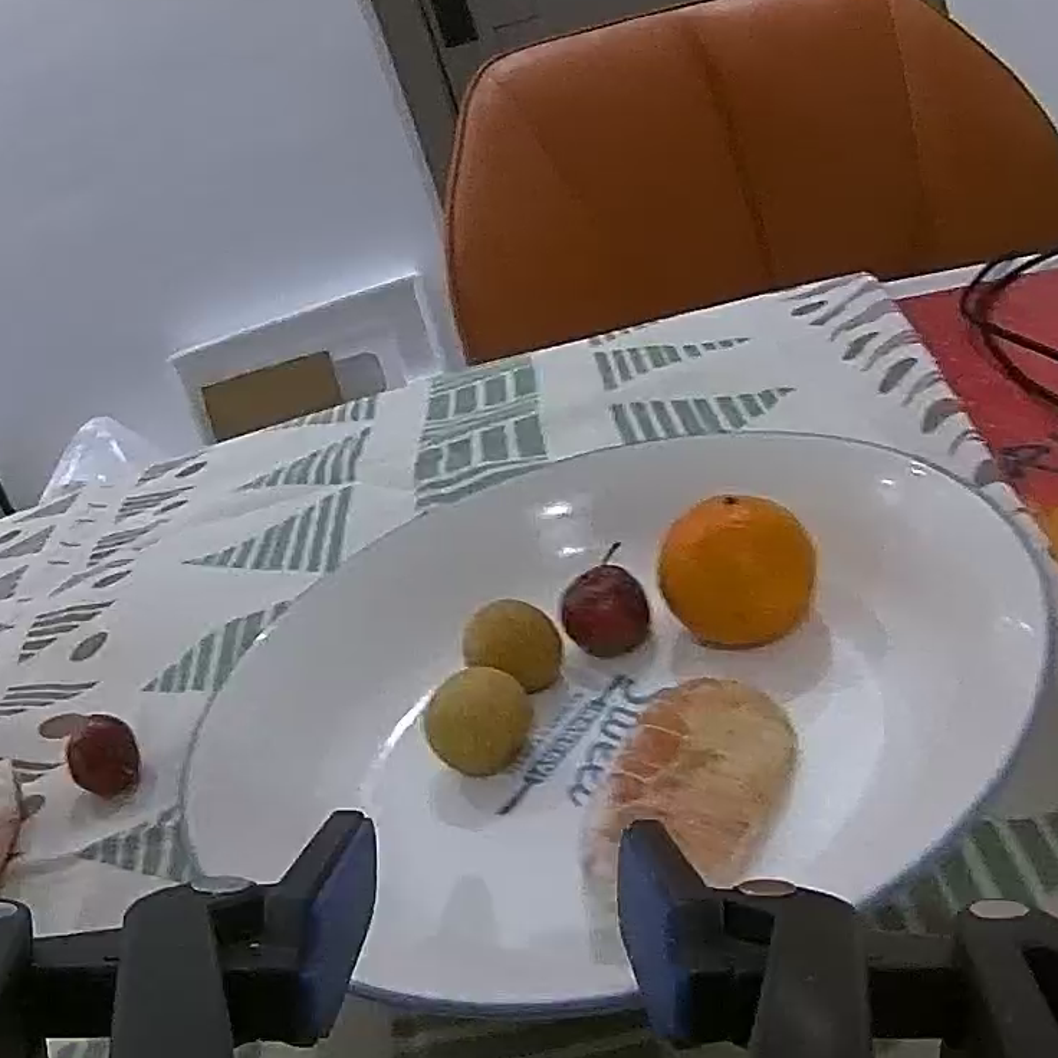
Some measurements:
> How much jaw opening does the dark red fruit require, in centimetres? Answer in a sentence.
The dark red fruit is roughly 2.6 cm across.
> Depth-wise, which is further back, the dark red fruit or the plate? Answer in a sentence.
In terms of distance to the camera, between the dark red fruit and the plate the larger belongs to the dark red fruit.
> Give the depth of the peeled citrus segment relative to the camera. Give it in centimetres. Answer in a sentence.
The camera sees the peeled citrus segment at a depth of 22.2 cm.
